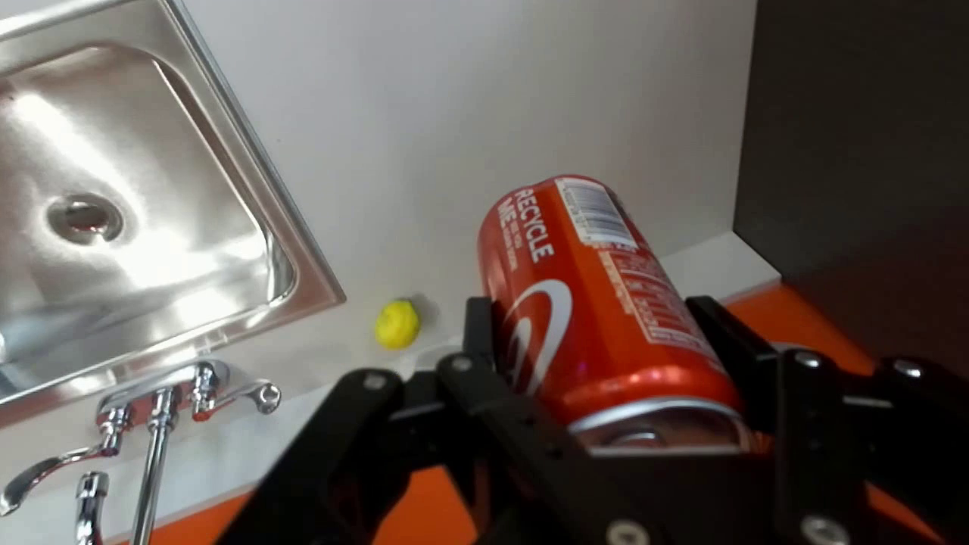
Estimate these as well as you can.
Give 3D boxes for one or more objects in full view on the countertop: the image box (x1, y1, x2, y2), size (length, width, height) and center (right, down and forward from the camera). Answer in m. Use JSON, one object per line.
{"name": "yellow ball", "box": [375, 300, 420, 350], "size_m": [0.051, 0.043, 0.041], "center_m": [-0.108, 0.059, 0.680]}

